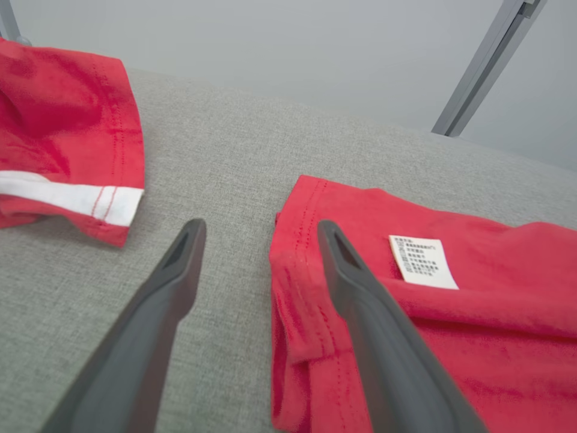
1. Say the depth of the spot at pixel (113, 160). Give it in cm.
17.8cm
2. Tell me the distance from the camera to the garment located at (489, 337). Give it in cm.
13.6cm
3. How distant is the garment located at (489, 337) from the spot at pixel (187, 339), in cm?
13.4cm
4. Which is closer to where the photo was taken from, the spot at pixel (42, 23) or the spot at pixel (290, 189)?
the spot at pixel (290, 189)
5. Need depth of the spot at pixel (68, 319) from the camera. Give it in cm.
12.0cm
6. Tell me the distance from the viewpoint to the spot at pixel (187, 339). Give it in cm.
12.4cm
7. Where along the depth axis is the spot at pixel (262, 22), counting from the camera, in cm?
53.8cm
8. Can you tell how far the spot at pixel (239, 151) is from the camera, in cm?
22.8cm
